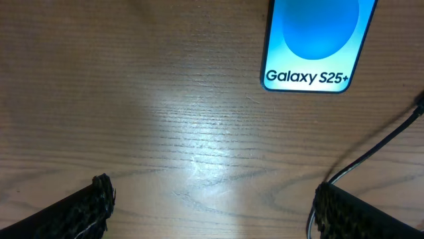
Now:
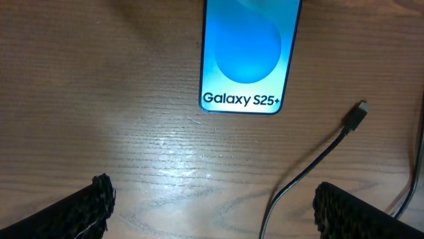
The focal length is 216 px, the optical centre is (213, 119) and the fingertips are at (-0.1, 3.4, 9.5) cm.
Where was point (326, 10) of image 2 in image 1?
out of view
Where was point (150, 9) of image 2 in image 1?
out of view
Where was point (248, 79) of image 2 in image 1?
[316, 56]
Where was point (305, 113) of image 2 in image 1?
[375, 91]
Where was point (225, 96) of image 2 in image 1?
[290, 74]
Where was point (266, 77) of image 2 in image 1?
[336, 52]
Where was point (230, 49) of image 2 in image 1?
[300, 22]
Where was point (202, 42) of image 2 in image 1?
[268, 15]
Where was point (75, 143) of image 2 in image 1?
[134, 123]
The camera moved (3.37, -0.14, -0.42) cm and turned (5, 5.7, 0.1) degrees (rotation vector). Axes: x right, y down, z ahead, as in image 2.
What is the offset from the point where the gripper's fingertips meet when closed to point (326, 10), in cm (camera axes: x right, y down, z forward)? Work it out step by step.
In image 1: out of view, so can't triangulate
Depth ≈ 17.8 cm
Right of the camera ≈ 9.5 cm
Down from the camera ≈ -9.1 cm
Offset = (right, down, depth) − fingertips = (9.5, -9.1, 17.8) − (-0.1, 3.4, 9.5) = (9.6, -12.5, 8.3) cm
Between the fingers? no
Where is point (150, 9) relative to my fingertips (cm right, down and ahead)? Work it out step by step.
In image 1: out of view, so can't triangulate
Depth ≈ 16.2 cm
Right of the camera = (x − centre x) × depth / focal length = (150 − 213) × 16.2 / 216 = -4.7 cm
Down from the camera = (y − centre y) × depth / focal length = (9 − 119) × 16.2 / 216 = -8.2 cm
Offset = (right, down, depth) − fingertips = (-4.7, -8.2, 16.2) − (-0.1, 3.4, 9.5) = (-4.6, -11.6, 6.7) cm
Between the fingers? no
